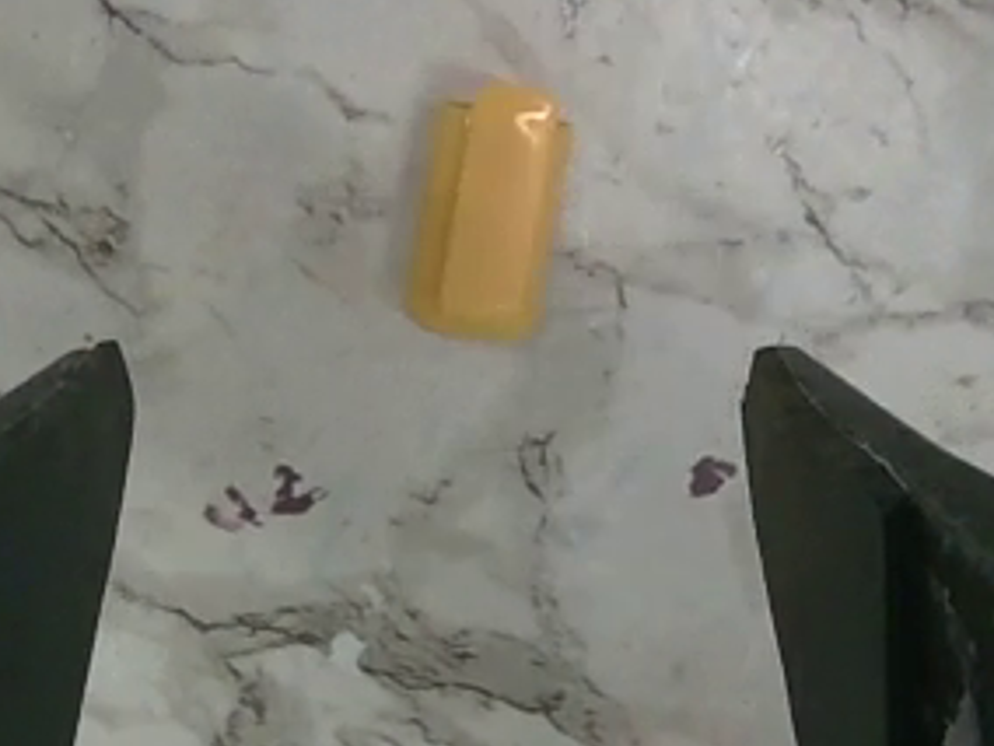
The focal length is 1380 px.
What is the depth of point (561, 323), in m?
0.25
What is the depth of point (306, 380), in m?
0.25
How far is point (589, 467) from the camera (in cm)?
26.0
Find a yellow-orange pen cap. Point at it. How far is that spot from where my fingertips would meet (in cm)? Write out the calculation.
Where the fingertips would meet: pixel (432, 383), depth: about 14.9 cm
Yellow-orange pen cap: pixel (502, 141), depth: about 22.8 cm
Ahead = object depth - fingertip depth = 22.8 - 14.9 = 7.9 cm
Right of the fingertips: about 0.8 cm
Down from the fingertips: about -3.0 cm
Straight-line distance = sqrt(ahead^2 + right^2 + down^2) = sqrt(7.9^2 + 0.8^2 + (-3.0)^2) = 8.5 cm
